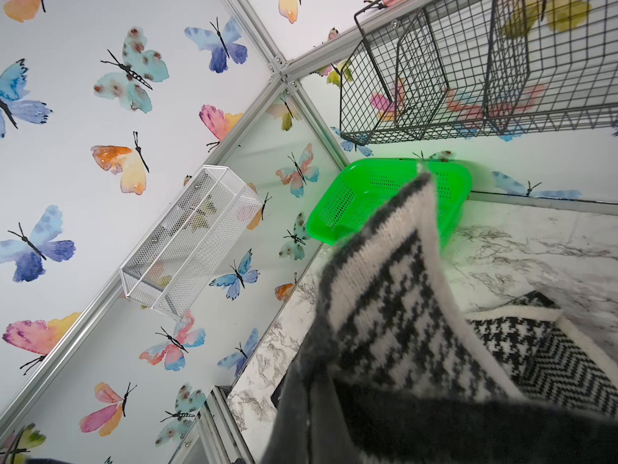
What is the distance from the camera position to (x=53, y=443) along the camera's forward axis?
0.518m

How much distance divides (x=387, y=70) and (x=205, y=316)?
683 millimetres

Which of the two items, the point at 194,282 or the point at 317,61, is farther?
the point at 317,61

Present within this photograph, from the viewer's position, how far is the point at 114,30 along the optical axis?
0.480m

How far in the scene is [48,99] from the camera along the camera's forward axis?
0.447 m

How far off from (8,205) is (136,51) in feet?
1.162

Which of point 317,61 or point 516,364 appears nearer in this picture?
point 516,364

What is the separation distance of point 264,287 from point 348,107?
0.522 m

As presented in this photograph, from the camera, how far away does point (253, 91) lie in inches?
25.75

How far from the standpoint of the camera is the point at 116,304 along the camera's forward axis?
0.561 meters

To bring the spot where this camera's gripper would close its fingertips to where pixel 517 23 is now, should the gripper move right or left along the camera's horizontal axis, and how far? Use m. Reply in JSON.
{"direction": "right", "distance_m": 0.260}

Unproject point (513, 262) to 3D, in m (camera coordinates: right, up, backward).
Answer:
(0.369, -0.052, -0.480)

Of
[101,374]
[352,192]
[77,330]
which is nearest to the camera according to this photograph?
[77,330]

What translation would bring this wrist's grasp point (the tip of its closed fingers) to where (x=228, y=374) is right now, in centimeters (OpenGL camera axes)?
(-23.8, -34.4, -66.5)

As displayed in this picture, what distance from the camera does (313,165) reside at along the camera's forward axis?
80.8 centimetres

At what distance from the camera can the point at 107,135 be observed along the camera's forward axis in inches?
19.89

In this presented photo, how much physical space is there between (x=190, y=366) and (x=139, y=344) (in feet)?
0.483

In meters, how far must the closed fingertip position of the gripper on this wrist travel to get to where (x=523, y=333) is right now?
0.414

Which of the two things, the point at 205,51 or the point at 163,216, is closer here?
the point at 163,216

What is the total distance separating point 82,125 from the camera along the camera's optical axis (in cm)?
48.1

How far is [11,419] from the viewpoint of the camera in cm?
44.2

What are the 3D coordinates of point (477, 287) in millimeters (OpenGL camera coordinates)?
(312, -97, -492)

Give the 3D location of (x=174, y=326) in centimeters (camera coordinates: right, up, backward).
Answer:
(-34.3, -22.4, -64.6)

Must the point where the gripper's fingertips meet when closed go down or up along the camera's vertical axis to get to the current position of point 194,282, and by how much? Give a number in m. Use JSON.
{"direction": "down", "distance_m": 0.034}

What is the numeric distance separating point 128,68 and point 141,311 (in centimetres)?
49.0

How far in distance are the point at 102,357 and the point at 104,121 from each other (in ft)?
1.542

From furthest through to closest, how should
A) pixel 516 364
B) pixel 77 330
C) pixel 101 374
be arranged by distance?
pixel 101 374 → pixel 77 330 → pixel 516 364
